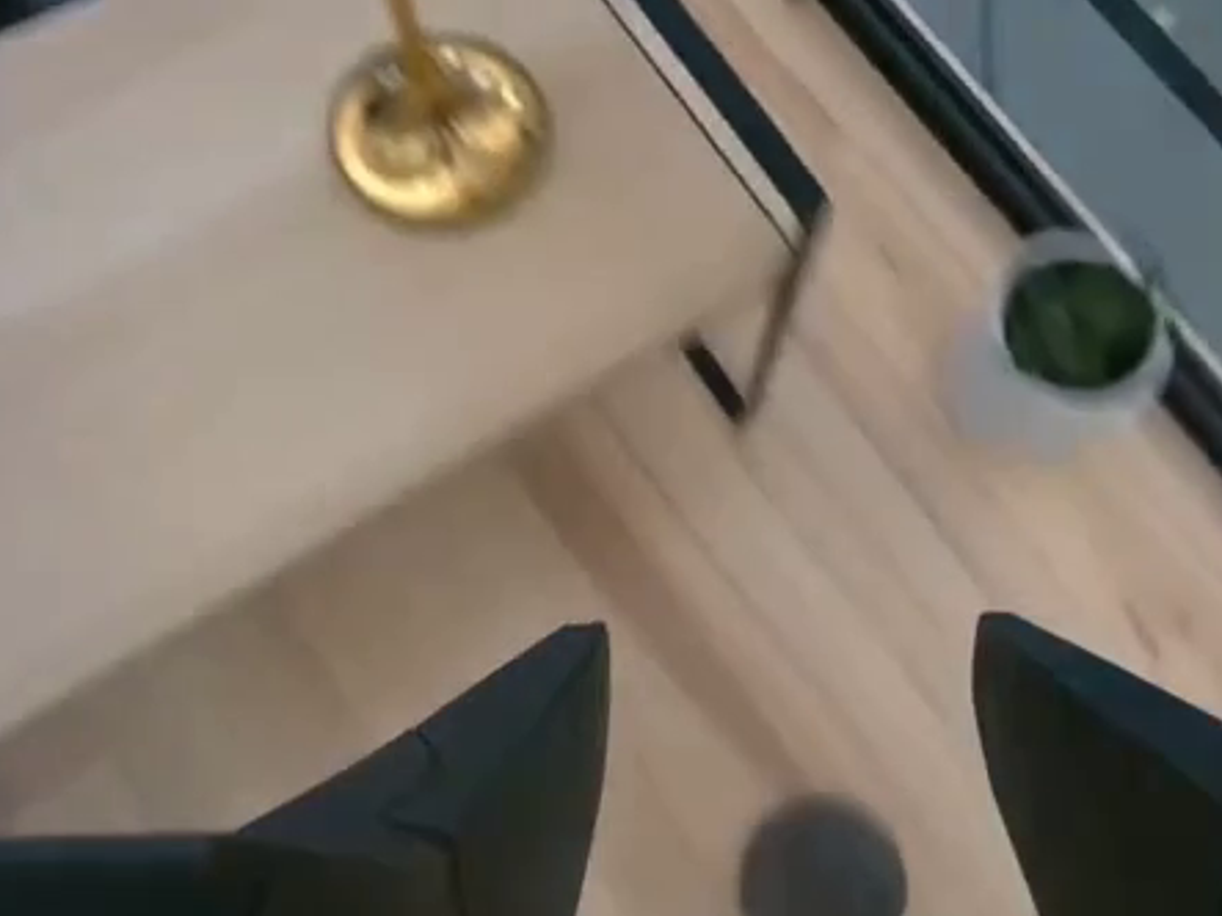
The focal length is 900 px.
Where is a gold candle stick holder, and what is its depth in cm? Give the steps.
Location: (437, 108)
Edge pixels: (348, 77), (530, 181)
Apparent size = √((530 - 348)² + (181 - 77)²) = 210 px
Real size ≈ 6.6 cm
Distance from the camera = focal length × real size / apparent size = 900 × 6.6 / 210 = 28.3 cm
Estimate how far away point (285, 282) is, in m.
0.270
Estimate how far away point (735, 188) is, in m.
0.287
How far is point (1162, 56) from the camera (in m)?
1.550
